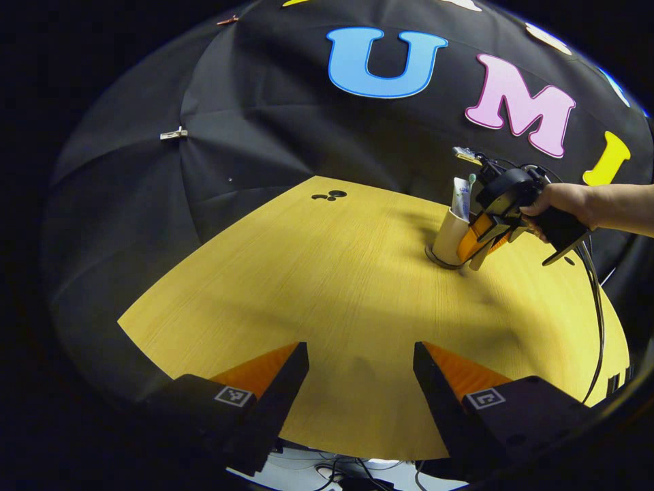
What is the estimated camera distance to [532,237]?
51.1 centimetres

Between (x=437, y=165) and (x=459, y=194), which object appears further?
(x=437, y=165)

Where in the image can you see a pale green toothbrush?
[472,179]

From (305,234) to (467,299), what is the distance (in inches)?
12.70

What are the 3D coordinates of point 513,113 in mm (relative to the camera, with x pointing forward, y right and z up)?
(312, 472, 421)

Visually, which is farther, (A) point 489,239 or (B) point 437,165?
(B) point 437,165

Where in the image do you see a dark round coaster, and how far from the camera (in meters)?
(434, 258), 0.370 meters

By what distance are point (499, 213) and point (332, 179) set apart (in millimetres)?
566

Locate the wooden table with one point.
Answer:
(338, 287)

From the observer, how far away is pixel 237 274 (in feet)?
1.035

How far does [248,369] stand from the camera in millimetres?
106

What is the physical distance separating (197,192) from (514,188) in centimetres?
77.9

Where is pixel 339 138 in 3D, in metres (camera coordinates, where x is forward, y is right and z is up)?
(0.579, 0.025, 0.360)

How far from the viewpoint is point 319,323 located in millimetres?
254

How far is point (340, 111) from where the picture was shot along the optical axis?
508 millimetres

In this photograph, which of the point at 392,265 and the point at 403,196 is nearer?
the point at 392,265

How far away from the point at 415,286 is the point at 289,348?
0.245m

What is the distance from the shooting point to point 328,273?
33.3 centimetres

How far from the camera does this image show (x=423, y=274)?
34.3cm

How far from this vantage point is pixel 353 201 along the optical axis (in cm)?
57.2
